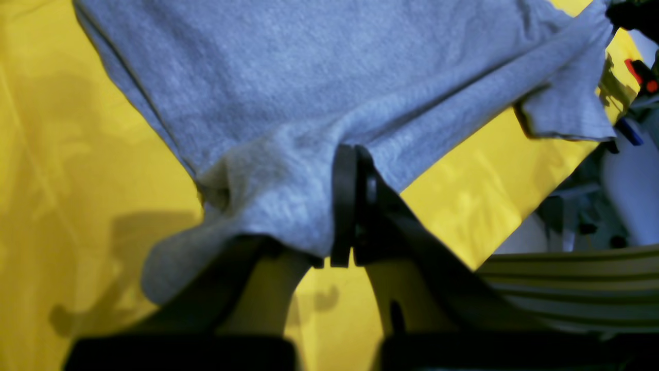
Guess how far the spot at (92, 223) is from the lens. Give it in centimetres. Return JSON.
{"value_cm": 17.0}
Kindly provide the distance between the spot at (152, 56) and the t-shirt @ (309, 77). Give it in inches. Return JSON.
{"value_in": 4.7}
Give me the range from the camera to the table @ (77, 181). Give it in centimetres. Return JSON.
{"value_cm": 17.3}
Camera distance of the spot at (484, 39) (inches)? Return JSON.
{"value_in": 14.6}
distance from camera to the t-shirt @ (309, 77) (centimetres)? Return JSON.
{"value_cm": 24.8}
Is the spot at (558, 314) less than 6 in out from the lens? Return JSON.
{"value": false}
